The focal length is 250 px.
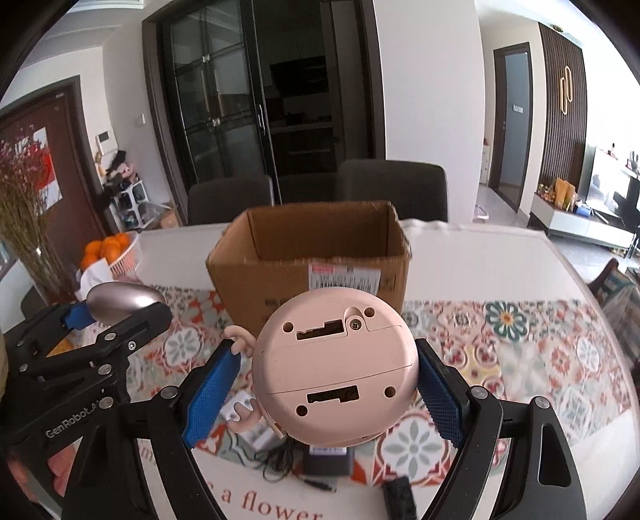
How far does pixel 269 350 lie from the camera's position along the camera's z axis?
0.091m

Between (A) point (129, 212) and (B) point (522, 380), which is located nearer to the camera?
(B) point (522, 380)

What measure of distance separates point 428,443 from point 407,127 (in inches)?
54.82

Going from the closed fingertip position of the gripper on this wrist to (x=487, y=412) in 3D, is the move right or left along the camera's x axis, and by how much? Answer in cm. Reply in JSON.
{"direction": "right", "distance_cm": 5.1}

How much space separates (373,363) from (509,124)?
12.899ft

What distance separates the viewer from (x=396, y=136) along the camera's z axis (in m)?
1.164

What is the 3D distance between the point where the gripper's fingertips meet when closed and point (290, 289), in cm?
14.8

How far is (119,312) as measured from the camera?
11.0 centimetres

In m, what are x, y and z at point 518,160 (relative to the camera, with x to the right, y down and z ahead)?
(2.794, -1.648, 2.412)

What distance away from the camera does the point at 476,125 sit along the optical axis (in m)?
1.006

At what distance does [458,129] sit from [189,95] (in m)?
1.759

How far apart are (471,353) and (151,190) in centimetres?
225.6

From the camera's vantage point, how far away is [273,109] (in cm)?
280.9

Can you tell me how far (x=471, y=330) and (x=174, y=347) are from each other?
1.628 feet

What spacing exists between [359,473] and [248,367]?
210 mm

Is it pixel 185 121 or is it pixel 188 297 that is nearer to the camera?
pixel 188 297

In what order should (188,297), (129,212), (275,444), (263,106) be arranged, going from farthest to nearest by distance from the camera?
(129,212), (263,106), (188,297), (275,444)

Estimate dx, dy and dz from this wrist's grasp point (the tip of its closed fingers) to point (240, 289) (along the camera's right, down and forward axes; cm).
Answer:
(-9.8, -2.0, 14.7)

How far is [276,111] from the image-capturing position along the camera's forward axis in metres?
2.823

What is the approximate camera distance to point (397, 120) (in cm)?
110.3

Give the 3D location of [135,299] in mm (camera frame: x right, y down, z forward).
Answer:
(-112, 14, 115)

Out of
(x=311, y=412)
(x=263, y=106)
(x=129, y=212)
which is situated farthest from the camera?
(x=129, y=212)

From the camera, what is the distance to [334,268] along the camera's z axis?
0.249m

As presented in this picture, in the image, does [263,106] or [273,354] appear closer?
[273,354]

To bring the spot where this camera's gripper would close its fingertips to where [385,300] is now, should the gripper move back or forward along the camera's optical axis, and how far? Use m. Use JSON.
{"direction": "forward", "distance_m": 0.137}

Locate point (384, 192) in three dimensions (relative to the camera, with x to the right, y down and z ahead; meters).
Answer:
(0.197, -0.270, 0.752)

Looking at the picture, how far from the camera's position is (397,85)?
0.970 meters
